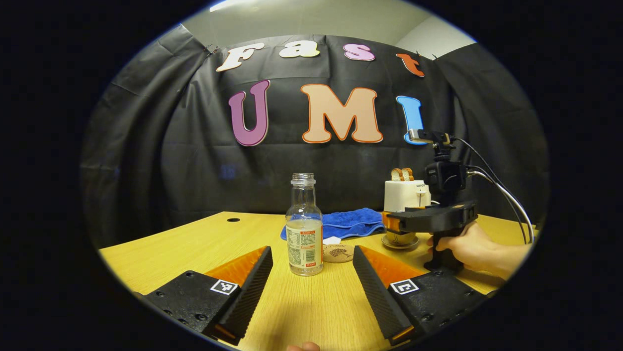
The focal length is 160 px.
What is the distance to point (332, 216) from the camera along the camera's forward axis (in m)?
0.52

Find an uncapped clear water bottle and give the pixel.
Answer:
[305,232]

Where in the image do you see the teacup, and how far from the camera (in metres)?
[400, 240], 0.278 metres

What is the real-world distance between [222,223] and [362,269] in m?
0.57

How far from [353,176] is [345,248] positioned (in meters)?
0.38

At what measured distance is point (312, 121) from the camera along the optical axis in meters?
0.61

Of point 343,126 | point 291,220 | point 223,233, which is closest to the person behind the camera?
point 291,220

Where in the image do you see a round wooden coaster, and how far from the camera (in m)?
(338,254), 0.298 m

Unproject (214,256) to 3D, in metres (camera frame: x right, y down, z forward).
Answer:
(-0.219, 0.204, 0.264)

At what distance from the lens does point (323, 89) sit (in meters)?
0.61

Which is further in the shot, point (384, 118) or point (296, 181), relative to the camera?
point (384, 118)

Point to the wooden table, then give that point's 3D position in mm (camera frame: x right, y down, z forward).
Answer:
[193, 241], at (-331, 206, 318)

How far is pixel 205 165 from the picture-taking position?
64.4 cm

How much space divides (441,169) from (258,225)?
550mm

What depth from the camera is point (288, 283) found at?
20.3 cm

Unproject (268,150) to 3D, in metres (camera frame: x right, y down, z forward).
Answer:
(-0.178, -0.118, 0.638)

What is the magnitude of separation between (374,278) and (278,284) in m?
0.19

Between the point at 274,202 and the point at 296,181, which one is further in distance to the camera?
the point at 274,202

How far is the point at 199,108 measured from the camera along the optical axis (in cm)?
62.8

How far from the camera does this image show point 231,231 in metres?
0.44

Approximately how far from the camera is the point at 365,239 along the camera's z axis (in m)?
0.38
